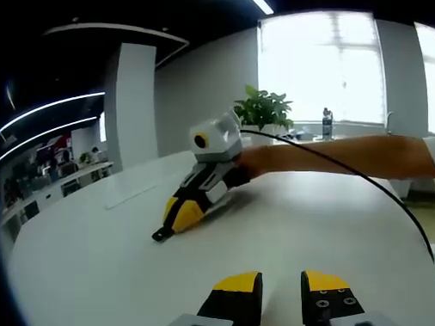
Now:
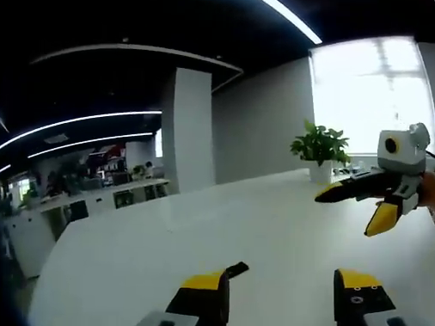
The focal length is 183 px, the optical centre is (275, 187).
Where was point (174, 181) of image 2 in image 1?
[118, 162]
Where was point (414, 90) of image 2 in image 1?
[366, 62]
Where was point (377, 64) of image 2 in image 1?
[330, 36]
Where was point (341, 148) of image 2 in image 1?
[284, 111]
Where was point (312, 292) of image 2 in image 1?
[248, 253]
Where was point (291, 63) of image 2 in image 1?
[239, 33]
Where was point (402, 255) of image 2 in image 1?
[355, 207]
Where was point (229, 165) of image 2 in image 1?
[172, 141]
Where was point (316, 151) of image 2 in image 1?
[257, 115]
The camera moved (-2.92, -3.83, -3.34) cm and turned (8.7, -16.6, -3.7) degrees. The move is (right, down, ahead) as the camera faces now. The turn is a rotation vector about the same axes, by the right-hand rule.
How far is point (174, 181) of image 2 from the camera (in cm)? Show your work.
Match in image 1: (118, 162)
Lens distortion: too large to triangulate
Estimated depth ≈ 247.1 cm
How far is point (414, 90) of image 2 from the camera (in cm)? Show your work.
Match in image 1: (366, 62)
Lens distortion: too large to triangulate
Estimated depth ≈ 160.5 cm
